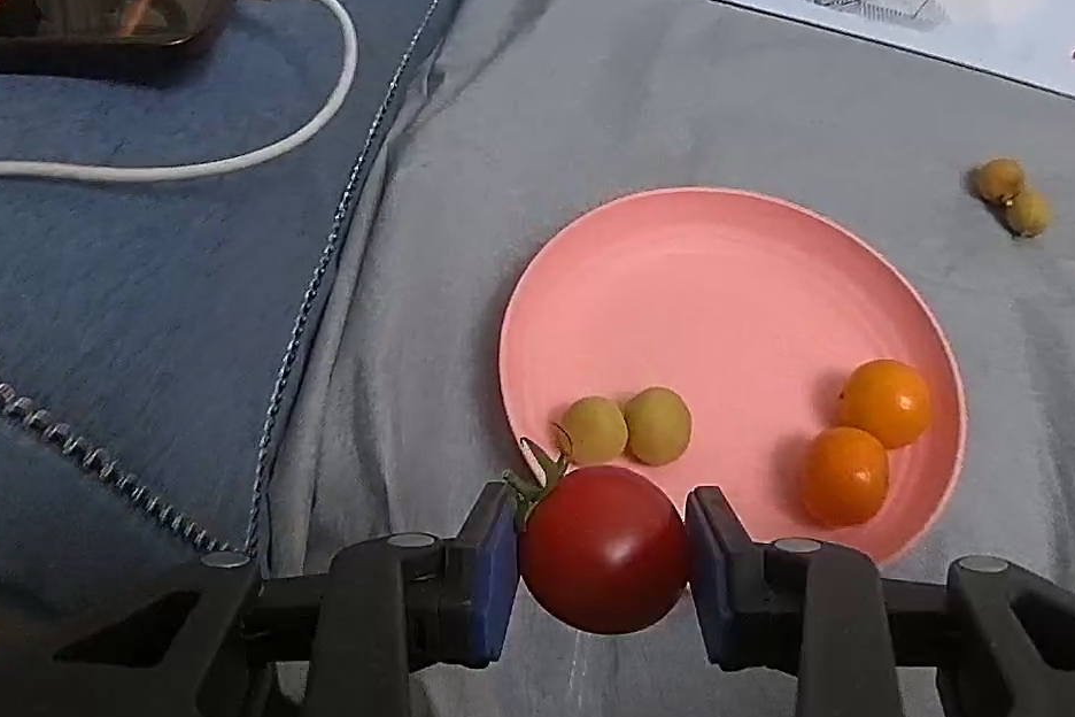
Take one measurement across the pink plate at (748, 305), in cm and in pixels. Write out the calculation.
Physical size ≈ 20.1 cm
Edges: (530, 264), (961, 454)
Size in the image = √((961 - 530)² + (454 - 264)²) = 471 px
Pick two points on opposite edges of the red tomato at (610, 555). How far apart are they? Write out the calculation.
Physical size ≈ 2.7 cm
Edges: (543, 498), (671, 607)
Size in the image = √((671 - 543)² + (607 - 498)²) = 168 px
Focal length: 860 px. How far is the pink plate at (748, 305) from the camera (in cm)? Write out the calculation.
Depth = focal length × physical size / size in the image = 860 × 20.1 / 471 = 36.7 cm
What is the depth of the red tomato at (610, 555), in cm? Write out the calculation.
Depth = focal length × physical size / size in the image = 860 × 2.7 / 168 = 13.8 cm
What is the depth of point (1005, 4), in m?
0.600
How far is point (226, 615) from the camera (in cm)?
8.0
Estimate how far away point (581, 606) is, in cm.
12.9
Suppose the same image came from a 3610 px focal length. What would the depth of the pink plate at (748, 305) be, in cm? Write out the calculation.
Depth = focal length × physical size / size in the image = 3610 × 20.1 / 471 = 154.1 cm
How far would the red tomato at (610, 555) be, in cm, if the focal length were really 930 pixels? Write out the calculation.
Depth = focal length × physical size / size in the image = 930 × 2.7 / 168 = 14.9 cm
